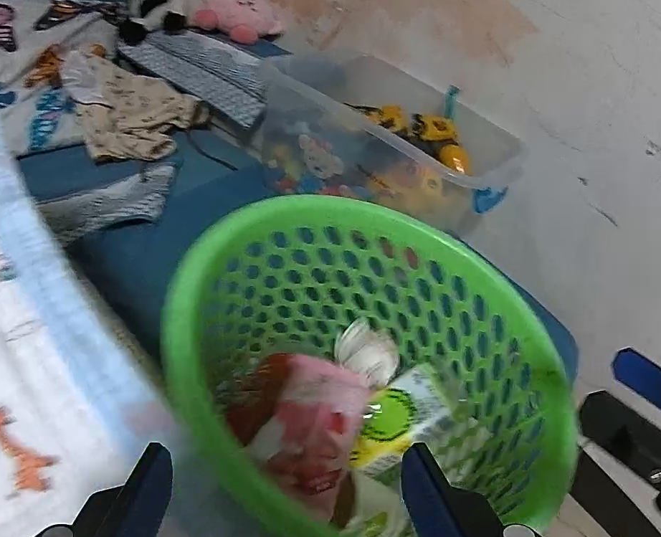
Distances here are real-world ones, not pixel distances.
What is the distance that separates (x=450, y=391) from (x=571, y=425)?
10.6cm

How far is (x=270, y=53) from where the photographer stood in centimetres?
96.8

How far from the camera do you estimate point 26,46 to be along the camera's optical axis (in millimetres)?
759

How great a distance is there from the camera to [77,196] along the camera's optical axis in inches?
28.14

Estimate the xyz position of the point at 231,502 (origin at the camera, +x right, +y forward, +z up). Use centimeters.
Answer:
(-4.1, 16.5, -9.9)

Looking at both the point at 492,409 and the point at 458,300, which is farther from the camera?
the point at 458,300

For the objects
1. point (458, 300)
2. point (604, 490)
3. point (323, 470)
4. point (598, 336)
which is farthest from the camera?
point (604, 490)

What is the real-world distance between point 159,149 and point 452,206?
0.580 meters

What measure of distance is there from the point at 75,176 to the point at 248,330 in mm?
636

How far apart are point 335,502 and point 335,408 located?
67 mm

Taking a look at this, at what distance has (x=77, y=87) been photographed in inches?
32.29

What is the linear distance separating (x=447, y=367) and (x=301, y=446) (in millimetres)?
166

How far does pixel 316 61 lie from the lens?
2.745ft

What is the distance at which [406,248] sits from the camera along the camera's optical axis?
357 mm

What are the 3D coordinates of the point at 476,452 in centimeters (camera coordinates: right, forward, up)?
(12.1, 32.0, -14.2)

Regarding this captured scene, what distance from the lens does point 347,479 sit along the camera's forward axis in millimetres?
265

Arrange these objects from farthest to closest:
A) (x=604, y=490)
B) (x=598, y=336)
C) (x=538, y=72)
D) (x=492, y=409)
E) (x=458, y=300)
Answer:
(x=604, y=490), (x=598, y=336), (x=538, y=72), (x=458, y=300), (x=492, y=409)

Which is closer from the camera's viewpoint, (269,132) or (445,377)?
(445,377)

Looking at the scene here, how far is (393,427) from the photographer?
32.8 centimetres

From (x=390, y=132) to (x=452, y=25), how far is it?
1.187 ft

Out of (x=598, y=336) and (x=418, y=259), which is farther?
(x=598, y=336)

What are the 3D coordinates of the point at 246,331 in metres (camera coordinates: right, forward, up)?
(-0.069, 0.356, -0.051)

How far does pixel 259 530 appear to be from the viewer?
15.9cm
